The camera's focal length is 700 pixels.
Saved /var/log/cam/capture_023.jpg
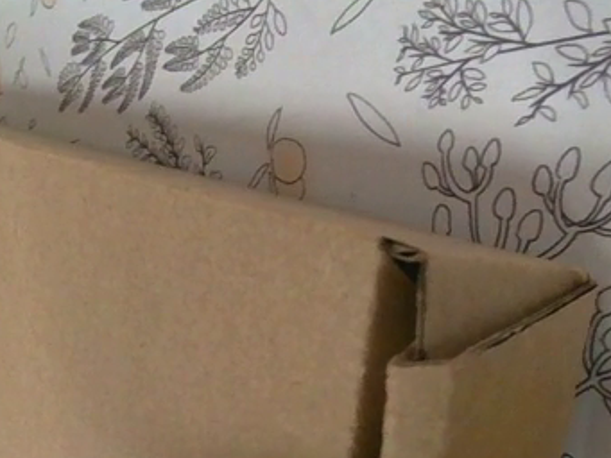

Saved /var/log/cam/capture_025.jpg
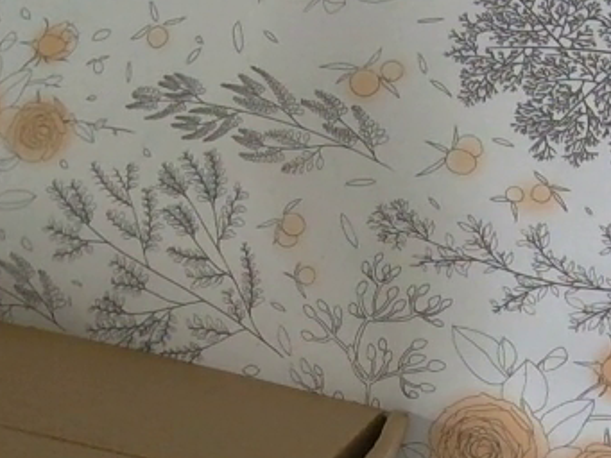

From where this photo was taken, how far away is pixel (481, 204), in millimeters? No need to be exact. Looks like 255mm.
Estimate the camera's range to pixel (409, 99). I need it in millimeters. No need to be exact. Depth: 268mm.
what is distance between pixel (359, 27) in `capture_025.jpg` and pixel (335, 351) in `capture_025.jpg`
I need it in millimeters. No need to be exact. About 124mm, straight-line.
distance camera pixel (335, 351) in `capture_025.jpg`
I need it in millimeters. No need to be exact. Close to 256mm.
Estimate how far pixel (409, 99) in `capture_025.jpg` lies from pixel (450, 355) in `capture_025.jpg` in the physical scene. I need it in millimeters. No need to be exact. Straight line: 96mm.
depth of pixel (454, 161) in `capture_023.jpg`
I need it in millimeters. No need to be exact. 113mm, roughly.
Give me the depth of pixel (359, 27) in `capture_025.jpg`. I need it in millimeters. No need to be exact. Looks like 278mm.
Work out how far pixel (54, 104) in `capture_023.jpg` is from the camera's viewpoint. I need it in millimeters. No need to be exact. It's roughly 196mm from the lens.
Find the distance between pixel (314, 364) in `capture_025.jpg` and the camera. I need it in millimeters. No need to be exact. Estimated at 257mm.
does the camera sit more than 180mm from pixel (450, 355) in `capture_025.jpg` yes
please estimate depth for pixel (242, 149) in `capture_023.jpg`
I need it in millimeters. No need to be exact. About 146mm.
